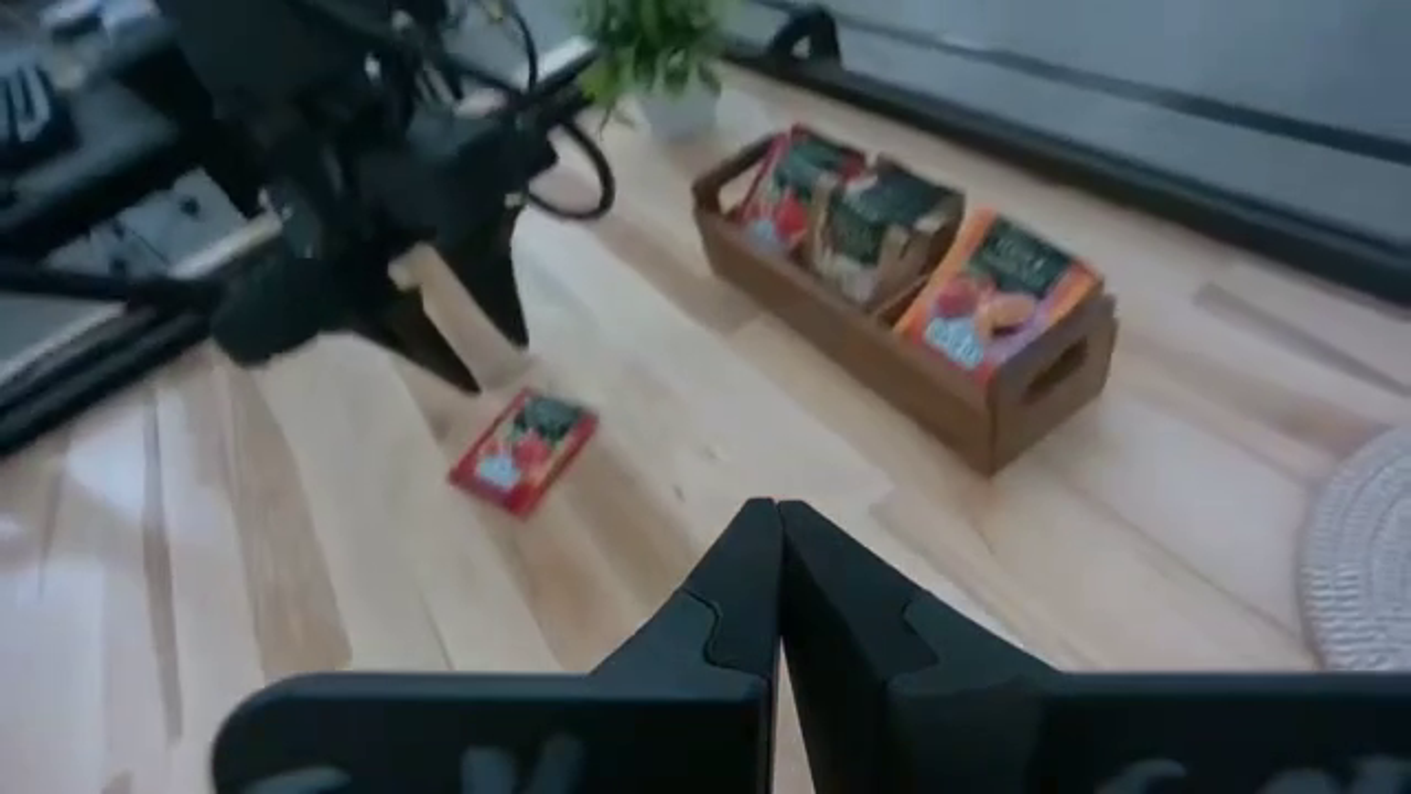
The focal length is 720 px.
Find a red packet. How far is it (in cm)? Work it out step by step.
Position in the image: (516, 459)
Edge pixels: (485, 497), (564, 399)
Size in pixels = √((564 - 485)² + (497 - 399)²) = 126 px
True size ≈ 7.5 cm
Distance = focal length × true size / size in pixels = 720 × 7.5 / 126 = 42.9 cm
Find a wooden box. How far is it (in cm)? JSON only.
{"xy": [993, 417], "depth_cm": 30.3}
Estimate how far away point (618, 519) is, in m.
0.374
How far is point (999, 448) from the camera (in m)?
0.320
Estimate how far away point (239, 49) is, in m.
0.232
